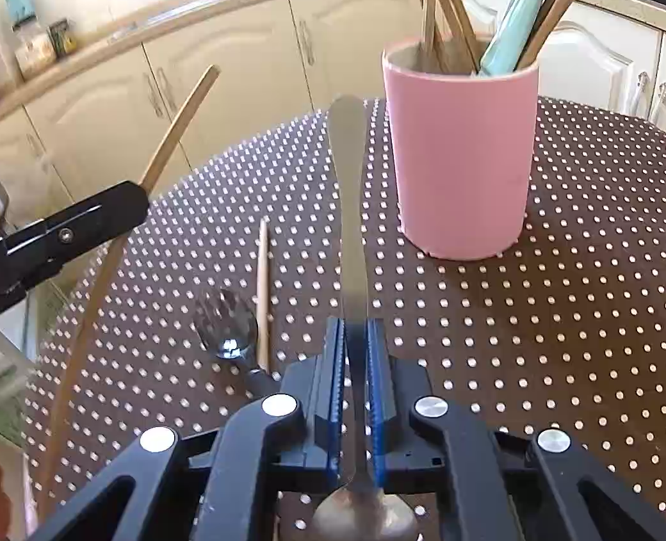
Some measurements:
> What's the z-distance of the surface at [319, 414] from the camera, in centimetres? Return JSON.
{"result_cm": 8.3}
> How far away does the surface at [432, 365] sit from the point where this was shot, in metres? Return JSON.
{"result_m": 0.182}
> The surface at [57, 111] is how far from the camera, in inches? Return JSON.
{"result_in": 34.9}
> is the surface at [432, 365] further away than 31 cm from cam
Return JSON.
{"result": false}
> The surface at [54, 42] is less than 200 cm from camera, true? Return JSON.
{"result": true}
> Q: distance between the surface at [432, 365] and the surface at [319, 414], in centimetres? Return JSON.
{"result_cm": 11.2}
